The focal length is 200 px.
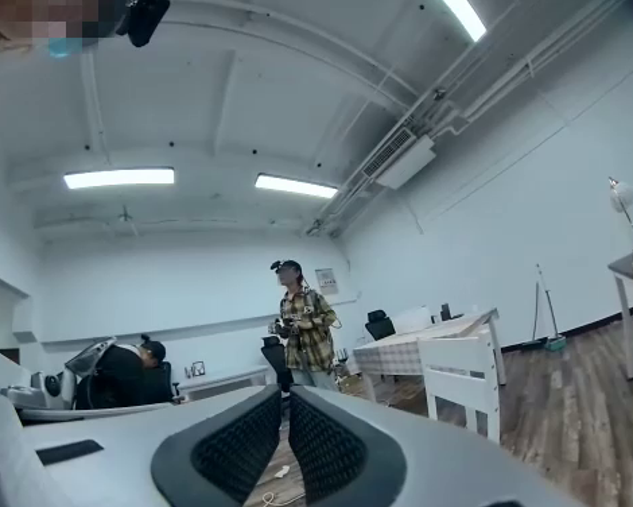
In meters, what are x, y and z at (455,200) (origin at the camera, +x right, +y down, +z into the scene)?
(2.065, -0.820, 2.777)

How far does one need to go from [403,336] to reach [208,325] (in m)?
2.588

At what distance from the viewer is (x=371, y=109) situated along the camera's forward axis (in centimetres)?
258.8

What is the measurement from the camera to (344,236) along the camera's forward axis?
185.37 inches

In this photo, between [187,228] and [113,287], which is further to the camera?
[187,228]

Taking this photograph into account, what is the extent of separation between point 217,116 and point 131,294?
2614mm

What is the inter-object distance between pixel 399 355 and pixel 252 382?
2312 mm

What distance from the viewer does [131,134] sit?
1609 millimetres

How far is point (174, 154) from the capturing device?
6.858 feet

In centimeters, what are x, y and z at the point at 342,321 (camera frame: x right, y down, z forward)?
(54.9, 135.3, 393.7)

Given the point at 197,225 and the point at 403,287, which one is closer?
the point at 197,225

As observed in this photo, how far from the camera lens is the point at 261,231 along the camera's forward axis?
379.9 cm

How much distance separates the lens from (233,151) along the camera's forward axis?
97.20 inches

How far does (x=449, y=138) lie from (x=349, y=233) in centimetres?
263.3

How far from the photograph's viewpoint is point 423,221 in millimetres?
3225

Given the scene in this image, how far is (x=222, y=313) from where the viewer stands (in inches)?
108.21

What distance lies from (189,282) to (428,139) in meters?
3.950

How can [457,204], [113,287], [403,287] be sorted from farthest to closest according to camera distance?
[403,287], [457,204], [113,287]

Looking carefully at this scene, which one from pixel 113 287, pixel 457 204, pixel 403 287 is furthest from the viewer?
pixel 403 287

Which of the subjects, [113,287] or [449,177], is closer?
[113,287]

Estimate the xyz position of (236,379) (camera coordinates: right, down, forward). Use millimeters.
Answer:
(-803, 1291, 1730)

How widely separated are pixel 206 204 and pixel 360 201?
2912 mm

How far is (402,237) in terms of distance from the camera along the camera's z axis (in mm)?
3551
